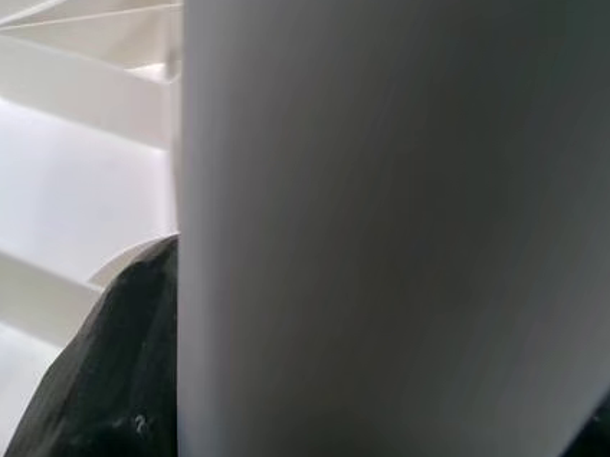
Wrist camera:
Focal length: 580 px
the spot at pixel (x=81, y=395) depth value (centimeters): 6
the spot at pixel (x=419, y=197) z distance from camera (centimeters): 5
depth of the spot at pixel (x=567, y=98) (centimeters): 5
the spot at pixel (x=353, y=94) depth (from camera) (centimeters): 5
